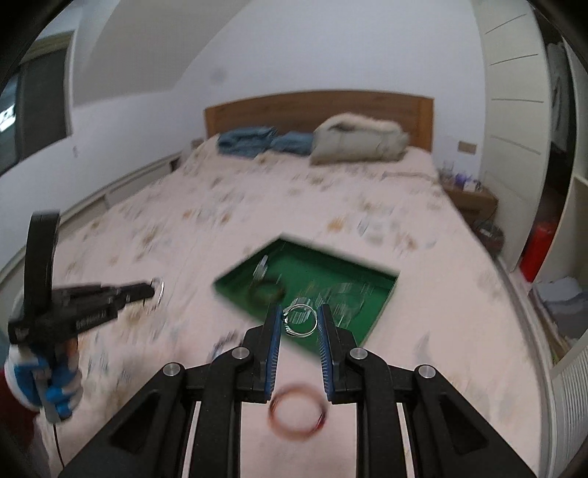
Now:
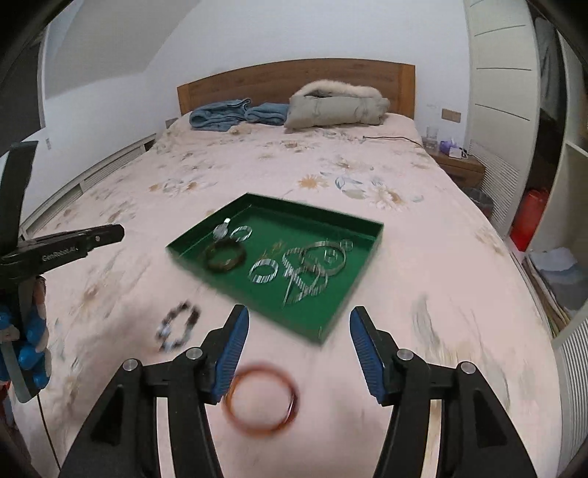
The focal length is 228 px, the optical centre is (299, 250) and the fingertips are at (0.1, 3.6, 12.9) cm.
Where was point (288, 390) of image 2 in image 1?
[317, 406]
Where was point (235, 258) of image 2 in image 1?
[275, 295]
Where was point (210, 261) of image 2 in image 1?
[252, 296]
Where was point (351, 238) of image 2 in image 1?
[372, 281]
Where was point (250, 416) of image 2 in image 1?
[288, 424]
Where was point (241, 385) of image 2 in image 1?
[282, 402]
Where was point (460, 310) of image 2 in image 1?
[456, 347]
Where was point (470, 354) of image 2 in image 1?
[460, 381]
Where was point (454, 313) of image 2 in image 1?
[451, 349]
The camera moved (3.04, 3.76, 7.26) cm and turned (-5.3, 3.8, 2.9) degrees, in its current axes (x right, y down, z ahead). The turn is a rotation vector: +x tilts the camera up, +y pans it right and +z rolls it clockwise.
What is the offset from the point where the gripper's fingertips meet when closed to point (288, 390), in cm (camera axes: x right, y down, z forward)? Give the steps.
In image 1: (317, 406)
Lens distortion: too large to triangulate
Estimated depth ≈ 19.4 cm
Right of the camera ≈ -1.1 cm
Down from the camera ≈ 13.9 cm
From the fingertips = (right, down, depth) - fingertips = (-1.1, 13.9, 19.4) - (0.1, 3.6, 12.9) = (-1.2, 10.3, 6.5) cm
Between the fingers? no
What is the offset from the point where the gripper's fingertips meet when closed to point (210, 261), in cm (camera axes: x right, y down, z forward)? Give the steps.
In image 1: (252, 296)
Lens distortion: too large to triangulate
Estimated depth ≈ 34.8 cm
Right of the camera ≈ -14.4 cm
Down from the camera ≈ 1.8 cm
From the fingertips = (right, down, depth) - fingertips = (-14.4, 1.8, 34.8) - (0.1, 3.6, 12.9) = (-14.5, -1.8, 21.9) cm
Between the fingers? no
